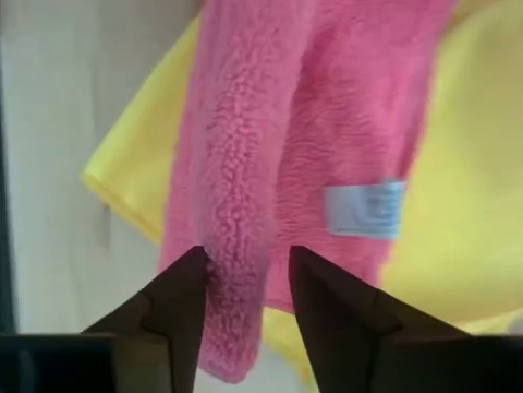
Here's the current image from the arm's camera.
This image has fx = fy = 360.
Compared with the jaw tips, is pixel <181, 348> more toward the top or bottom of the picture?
bottom
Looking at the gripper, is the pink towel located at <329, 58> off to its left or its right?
right
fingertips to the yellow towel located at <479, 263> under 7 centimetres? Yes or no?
no
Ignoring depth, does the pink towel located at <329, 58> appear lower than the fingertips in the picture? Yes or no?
no
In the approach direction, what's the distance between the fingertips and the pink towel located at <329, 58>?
4.1 centimetres
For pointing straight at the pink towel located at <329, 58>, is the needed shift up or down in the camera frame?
up
